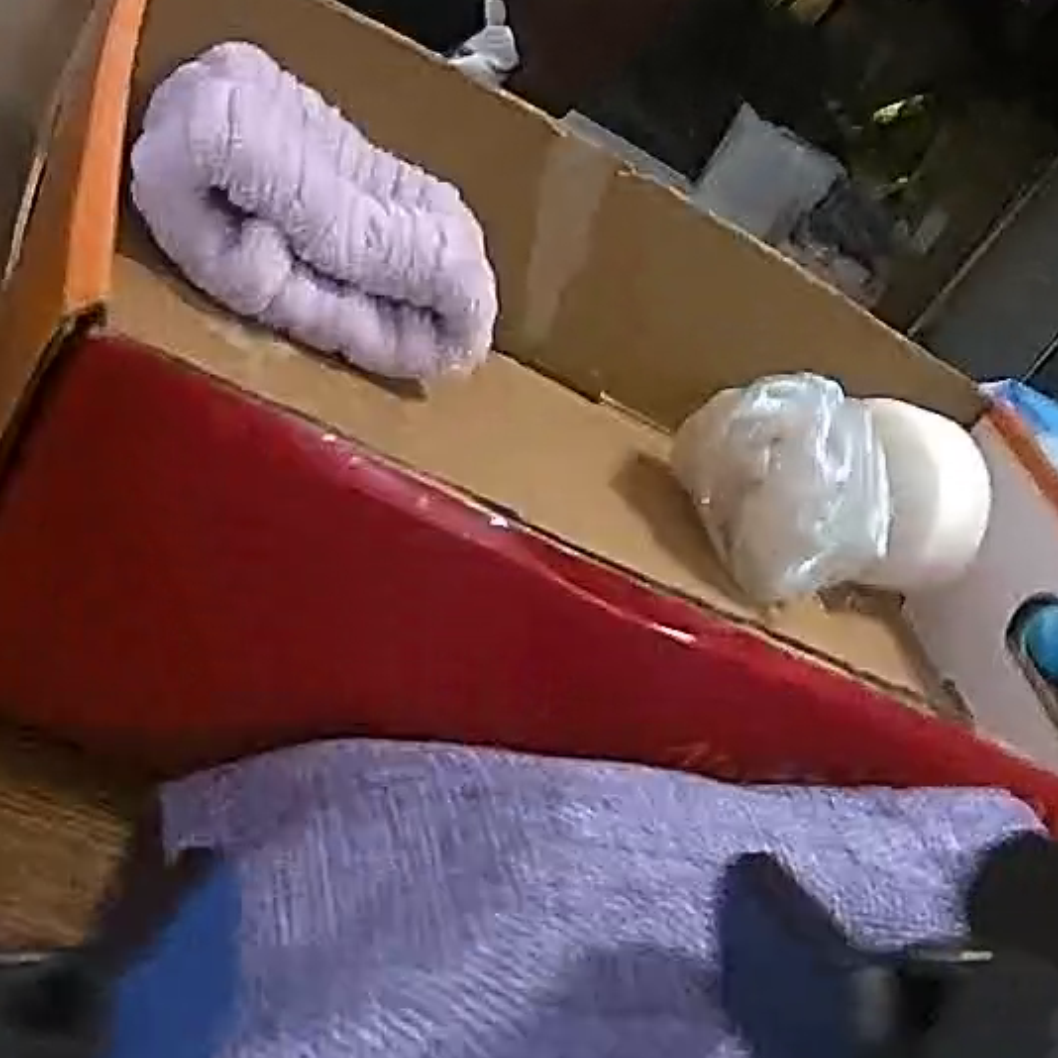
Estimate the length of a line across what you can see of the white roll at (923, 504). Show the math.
Actual span: about 5.7 cm
Endpoints: (918, 408), (928, 588)
Span in pixels = sqrt((928 - 918)^2 + (588 - 408)^2) = 180 px
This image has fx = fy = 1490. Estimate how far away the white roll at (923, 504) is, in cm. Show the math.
Depth = focal length * actual span / span in pixels = 1490 * 5.7 / 180 = 47.2 cm
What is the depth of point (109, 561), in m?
0.200
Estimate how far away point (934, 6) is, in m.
3.322
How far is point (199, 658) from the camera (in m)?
0.215
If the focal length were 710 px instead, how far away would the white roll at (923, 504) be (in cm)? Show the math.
Depth = focal length * actual span / span in pixels = 710 * 5.7 / 180 = 22.5 cm
